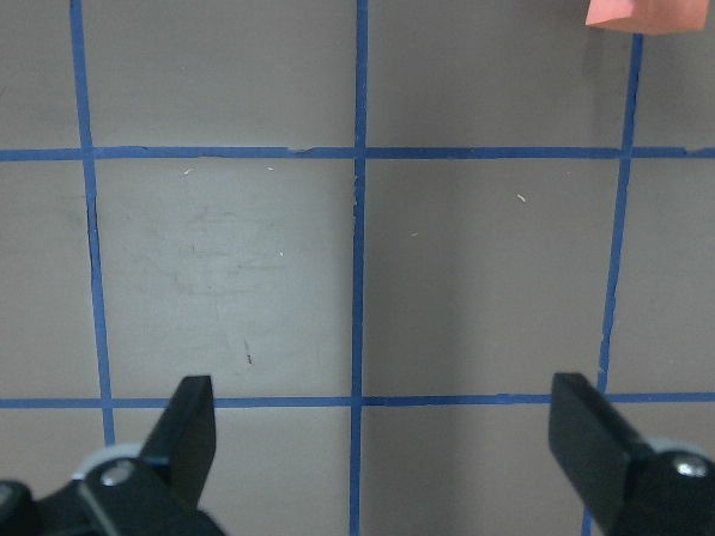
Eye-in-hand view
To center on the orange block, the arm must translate right.
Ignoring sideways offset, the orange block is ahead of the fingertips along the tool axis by 11.9 in.
